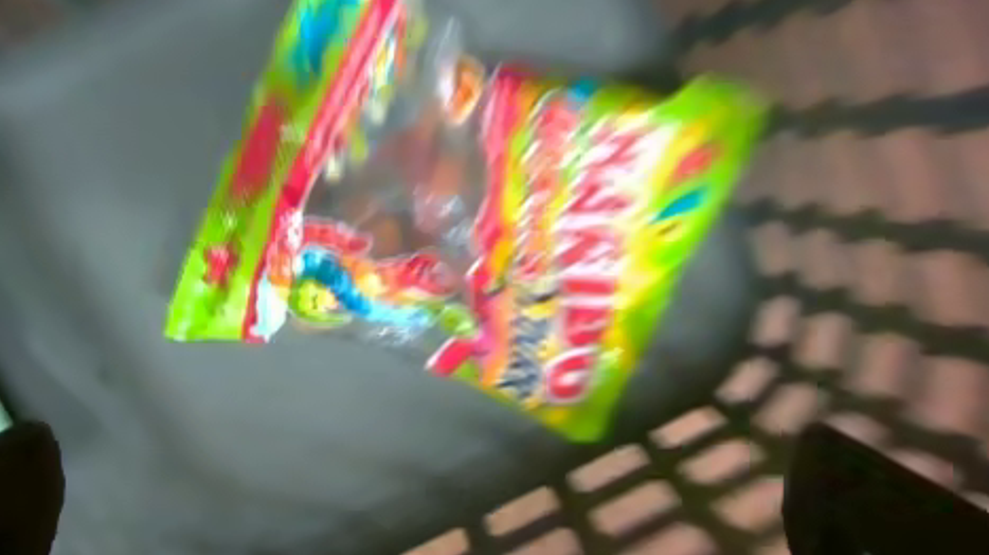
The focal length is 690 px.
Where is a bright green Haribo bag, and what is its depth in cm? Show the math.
Position in the image: (460, 217)
Opposite edges: (246, 129), (669, 296)
Span in pixels = √((669 - 246)² + (296 - 129)²) = 455 px
True span ≈ 16.5 cm
Depth = focal length × true span / span in pixels = 690 × 16.5 / 455 = 25.0 cm
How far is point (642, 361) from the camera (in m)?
0.275
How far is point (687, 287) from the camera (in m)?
0.270
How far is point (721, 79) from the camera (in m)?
0.231
